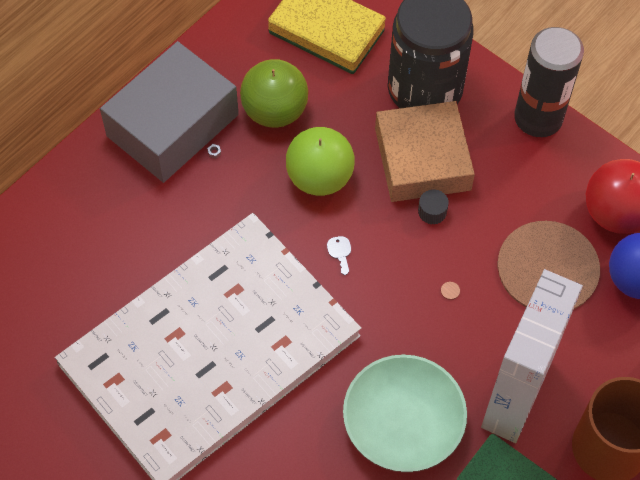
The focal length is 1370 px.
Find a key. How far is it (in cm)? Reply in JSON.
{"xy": [340, 251], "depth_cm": 140.6}
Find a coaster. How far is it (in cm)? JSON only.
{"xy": [550, 254], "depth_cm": 140.4}
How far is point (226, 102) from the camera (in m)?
1.441
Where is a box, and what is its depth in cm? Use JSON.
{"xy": [170, 111], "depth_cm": 142.0}
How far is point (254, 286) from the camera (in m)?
1.367
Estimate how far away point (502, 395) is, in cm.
123.3
